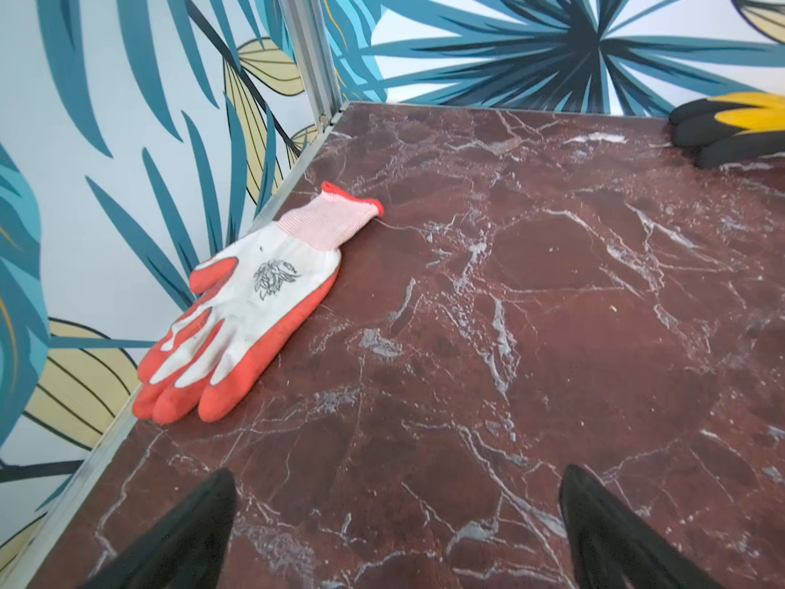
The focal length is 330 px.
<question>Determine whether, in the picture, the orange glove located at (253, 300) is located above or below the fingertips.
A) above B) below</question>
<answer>A</answer>
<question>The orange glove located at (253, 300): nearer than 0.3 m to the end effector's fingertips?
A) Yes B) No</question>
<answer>A</answer>
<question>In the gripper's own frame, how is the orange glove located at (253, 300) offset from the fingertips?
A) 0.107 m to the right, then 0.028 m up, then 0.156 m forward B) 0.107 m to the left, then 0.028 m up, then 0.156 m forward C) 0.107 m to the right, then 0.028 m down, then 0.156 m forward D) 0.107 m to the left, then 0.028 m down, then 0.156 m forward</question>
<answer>D</answer>
